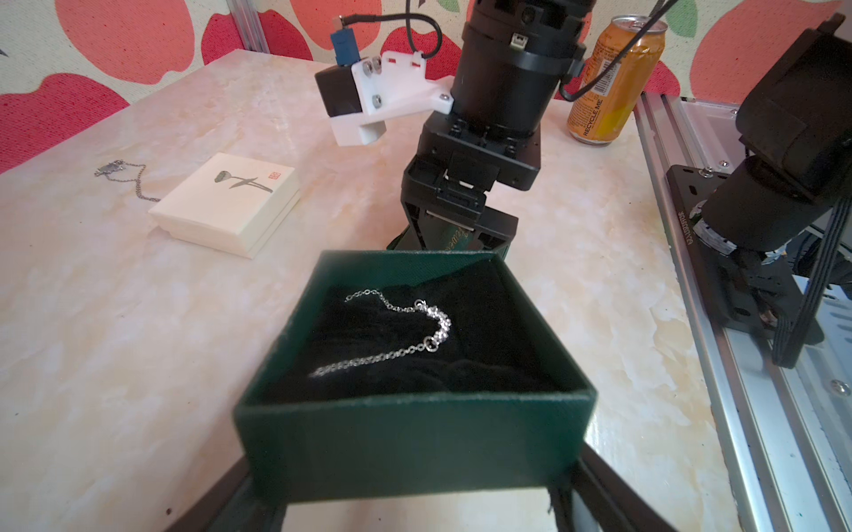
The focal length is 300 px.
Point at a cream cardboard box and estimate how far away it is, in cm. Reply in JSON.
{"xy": [226, 209], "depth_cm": 25.5}
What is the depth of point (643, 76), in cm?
32.2
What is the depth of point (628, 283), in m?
0.26
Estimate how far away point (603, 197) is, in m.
0.32
